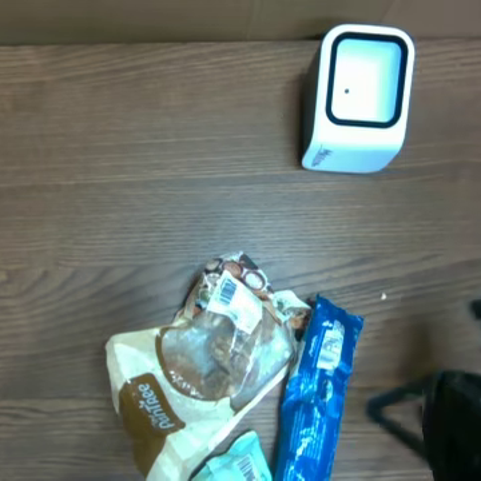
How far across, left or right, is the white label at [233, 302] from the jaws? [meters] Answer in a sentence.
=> I need to move sideways to line up with the white label at [233, 302], and the move is 0.040m right.
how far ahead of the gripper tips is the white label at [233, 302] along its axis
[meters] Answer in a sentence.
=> In the gripper's forward direction, the gap from the tips to the white label at [233, 302] measures 0.265m.
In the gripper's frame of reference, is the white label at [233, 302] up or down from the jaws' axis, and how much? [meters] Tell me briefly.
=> It's 0.154m down.
